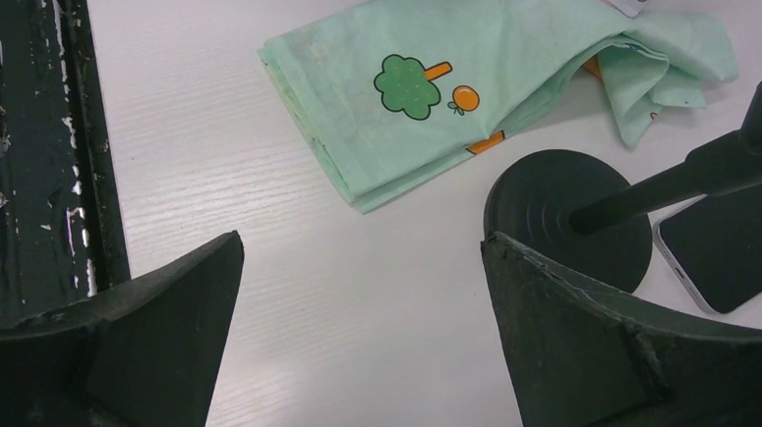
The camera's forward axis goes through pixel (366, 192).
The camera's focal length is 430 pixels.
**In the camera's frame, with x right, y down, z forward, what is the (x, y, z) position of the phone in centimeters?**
24.5, 3.3, 29.1

